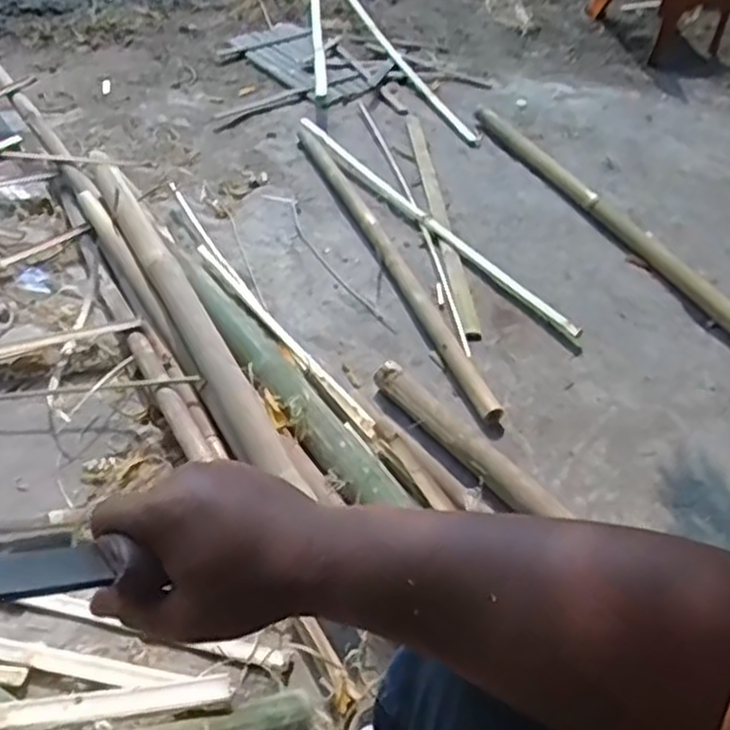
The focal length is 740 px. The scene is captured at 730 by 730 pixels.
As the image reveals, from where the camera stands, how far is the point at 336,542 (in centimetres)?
37.0

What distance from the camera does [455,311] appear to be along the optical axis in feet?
4.446

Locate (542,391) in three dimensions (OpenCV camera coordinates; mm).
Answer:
(298, 45, 1244)

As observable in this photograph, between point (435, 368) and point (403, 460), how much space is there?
0.277 metres

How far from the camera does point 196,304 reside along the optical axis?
1.172 metres

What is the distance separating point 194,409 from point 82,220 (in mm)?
602

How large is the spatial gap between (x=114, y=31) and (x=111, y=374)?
1672 millimetres

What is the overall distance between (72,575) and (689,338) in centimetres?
137.6

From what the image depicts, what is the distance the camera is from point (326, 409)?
106.0 cm

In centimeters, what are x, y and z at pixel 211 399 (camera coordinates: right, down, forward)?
(-22.1, 5.0, 107.1)

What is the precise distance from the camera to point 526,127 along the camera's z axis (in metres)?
2.109

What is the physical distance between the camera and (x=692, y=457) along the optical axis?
3.901 ft

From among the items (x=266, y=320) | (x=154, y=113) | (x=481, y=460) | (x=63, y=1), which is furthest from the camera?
(x=63, y=1)

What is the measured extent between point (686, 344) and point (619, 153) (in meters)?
0.857

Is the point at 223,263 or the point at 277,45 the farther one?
the point at 277,45

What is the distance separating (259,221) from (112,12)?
4.591ft

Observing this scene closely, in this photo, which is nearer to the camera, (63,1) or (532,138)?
(532,138)

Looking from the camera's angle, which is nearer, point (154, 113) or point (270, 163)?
point (270, 163)

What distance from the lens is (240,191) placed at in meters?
1.661

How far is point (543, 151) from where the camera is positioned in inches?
76.98

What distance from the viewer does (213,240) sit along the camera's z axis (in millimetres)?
1456

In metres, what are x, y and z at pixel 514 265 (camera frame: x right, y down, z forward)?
(0.305, -0.204, 1.513)

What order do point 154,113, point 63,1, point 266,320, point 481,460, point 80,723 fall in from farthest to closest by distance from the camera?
point 63,1 → point 154,113 → point 266,320 → point 481,460 → point 80,723
